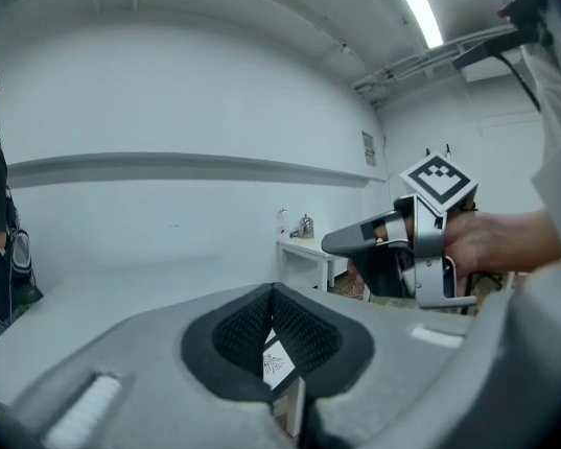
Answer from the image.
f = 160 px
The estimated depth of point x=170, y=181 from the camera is 975 millimetres.
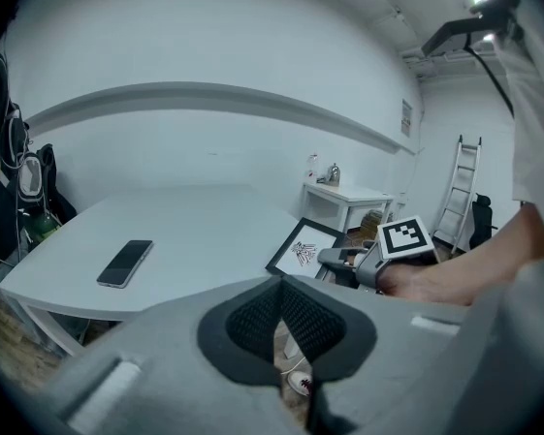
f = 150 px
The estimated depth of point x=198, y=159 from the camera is 1039 millimetres.
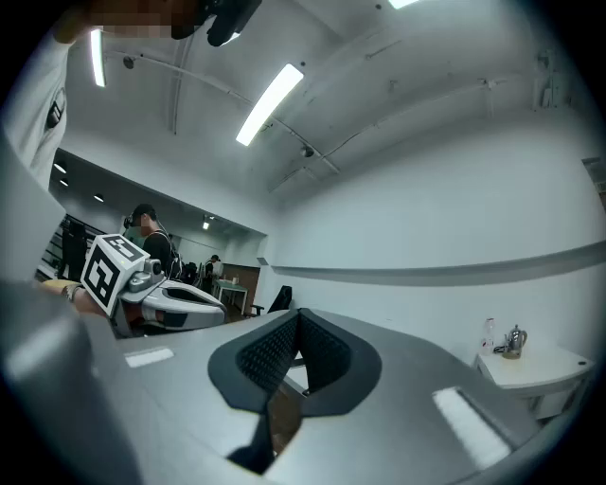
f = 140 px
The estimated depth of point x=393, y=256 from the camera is 1223 millimetres.
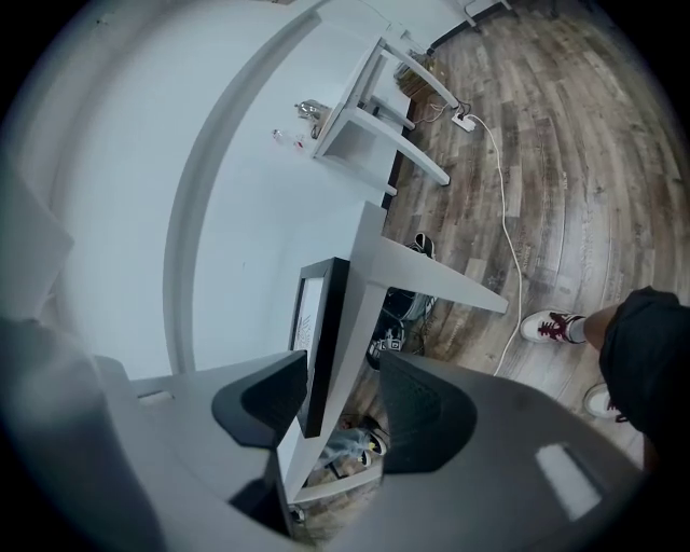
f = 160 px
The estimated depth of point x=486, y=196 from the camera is 611 millimetres.
